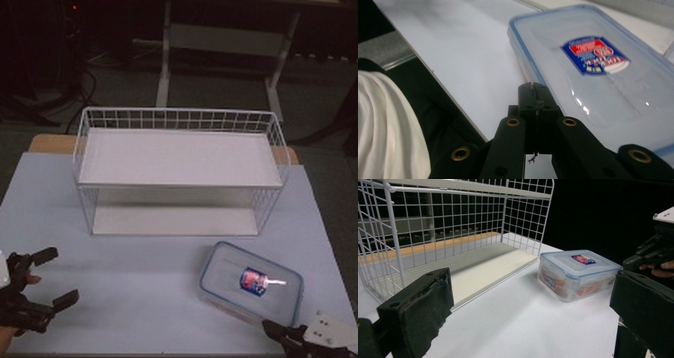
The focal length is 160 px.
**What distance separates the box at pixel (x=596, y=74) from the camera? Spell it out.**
eighteen centimetres

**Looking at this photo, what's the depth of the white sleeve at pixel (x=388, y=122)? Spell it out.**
twenty-one centimetres

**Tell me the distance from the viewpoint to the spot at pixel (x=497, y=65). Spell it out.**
twenty-five centimetres

